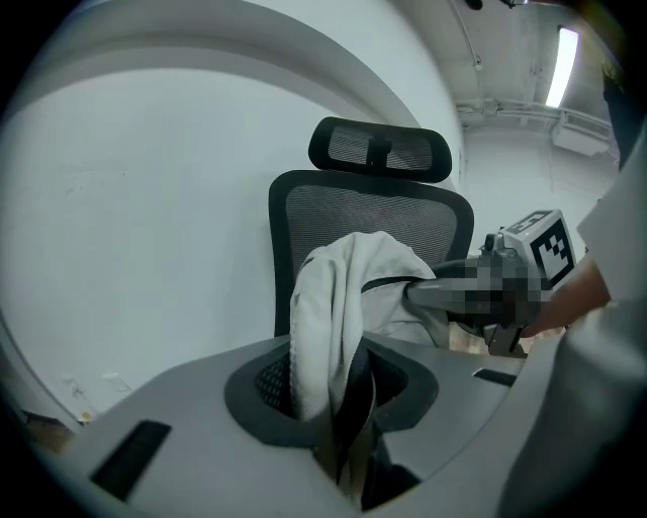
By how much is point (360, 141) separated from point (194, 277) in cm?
56.1

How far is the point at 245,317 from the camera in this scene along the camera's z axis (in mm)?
437

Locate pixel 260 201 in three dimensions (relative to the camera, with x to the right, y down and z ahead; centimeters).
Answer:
(-17.9, -16.0, 39.7)

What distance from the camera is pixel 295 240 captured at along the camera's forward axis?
0.37m

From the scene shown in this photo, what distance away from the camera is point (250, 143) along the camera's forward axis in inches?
13.06

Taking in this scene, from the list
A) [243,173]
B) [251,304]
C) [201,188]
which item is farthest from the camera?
[251,304]

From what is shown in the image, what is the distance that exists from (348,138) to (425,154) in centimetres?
19.8

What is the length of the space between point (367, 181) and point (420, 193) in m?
0.14

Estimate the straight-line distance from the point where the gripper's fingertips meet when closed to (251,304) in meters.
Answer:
0.42

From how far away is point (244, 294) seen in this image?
1.401ft

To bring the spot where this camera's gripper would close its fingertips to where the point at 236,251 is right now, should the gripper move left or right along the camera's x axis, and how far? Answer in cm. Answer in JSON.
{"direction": "left", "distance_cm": 25.3}

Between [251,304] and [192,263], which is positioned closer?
[192,263]

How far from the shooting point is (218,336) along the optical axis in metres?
0.38

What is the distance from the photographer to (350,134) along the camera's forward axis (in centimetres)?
32.3

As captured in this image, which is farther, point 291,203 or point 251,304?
point 251,304

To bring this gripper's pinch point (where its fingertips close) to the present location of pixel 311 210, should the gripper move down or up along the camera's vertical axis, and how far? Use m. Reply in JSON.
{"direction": "up", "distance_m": 0.169}

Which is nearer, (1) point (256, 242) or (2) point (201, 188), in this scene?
(2) point (201, 188)

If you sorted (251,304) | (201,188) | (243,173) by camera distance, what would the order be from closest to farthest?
(201,188)
(243,173)
(251,304)

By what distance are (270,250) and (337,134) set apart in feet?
1.21

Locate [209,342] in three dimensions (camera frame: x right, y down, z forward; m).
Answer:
(-0.346, 0.255, 0.364)

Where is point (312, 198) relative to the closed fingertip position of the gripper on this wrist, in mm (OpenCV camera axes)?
(-35, -199, 246)

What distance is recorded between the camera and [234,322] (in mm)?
413

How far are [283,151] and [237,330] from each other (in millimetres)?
570

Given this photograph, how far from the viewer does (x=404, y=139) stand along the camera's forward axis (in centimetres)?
31.4

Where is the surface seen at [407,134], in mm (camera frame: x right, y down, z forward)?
(223, -332, 308)

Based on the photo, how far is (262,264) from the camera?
44.4cm

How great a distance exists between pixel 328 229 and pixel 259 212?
0.20 metres
